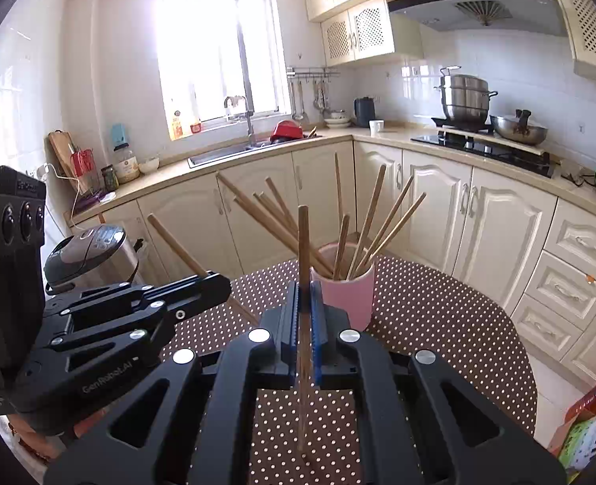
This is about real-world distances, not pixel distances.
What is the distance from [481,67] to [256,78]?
166.3 cm

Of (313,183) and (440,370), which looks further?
(313,183)

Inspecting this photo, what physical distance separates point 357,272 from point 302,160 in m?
1.210

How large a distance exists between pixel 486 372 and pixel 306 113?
2.100 m

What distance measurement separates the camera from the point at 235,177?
1.230 m

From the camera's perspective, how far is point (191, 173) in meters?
1.102

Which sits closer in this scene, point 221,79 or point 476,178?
point 476,178

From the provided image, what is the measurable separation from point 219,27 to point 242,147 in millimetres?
1064

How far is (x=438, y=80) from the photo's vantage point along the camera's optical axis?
1.186 meters

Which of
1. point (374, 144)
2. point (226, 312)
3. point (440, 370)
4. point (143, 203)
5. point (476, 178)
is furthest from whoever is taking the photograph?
point (374, 144)

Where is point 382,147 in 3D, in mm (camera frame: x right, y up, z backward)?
(481, 540, -1268)

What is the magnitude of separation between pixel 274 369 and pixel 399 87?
80.57 inches

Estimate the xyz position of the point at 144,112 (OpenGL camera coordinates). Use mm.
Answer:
(-1040, 853, -1237)

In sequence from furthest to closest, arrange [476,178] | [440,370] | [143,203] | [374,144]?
[374,144], [143,203], [476,178], [440,370]

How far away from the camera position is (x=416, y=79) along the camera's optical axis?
1.344 meters

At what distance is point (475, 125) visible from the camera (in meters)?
0.880

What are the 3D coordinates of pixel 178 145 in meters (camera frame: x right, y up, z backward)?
(-0.836, 0.659, -1.464)

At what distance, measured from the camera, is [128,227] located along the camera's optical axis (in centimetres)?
103.5

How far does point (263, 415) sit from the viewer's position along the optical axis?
28.0 cm

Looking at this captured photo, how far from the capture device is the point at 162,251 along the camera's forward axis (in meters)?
1.191

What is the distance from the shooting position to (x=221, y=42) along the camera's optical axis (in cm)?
133.3

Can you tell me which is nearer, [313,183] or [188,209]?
[188,209]

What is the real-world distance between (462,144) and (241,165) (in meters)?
1.146
